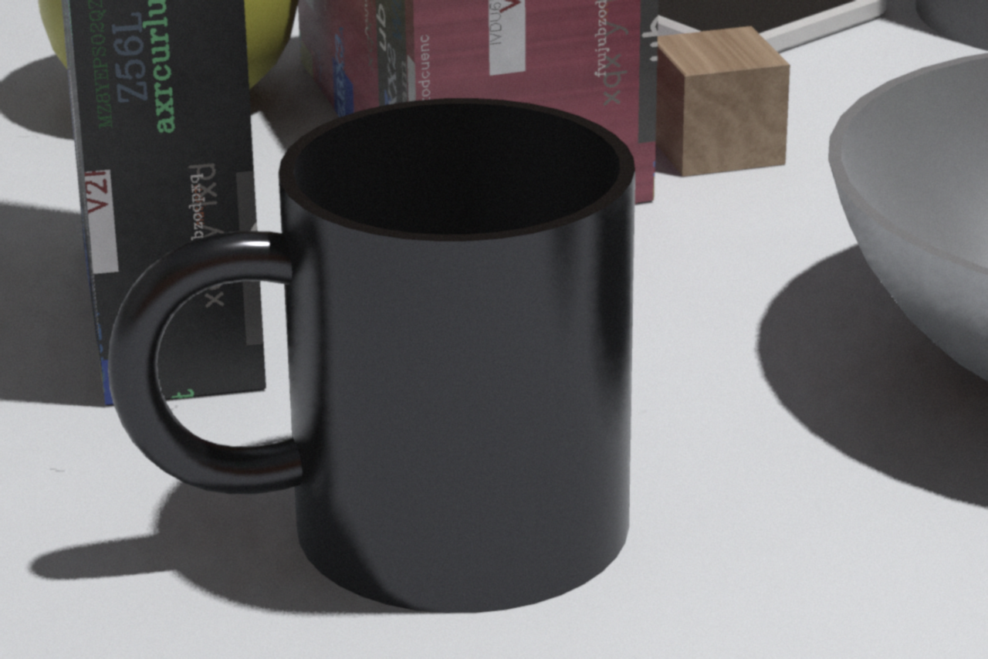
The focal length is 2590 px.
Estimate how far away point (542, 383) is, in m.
0.500
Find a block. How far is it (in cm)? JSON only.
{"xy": [721, 101], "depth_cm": 70.3}
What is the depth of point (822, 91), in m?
0.765
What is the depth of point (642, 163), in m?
0.689
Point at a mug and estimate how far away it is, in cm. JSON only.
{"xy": [428, 352], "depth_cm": 49.3}
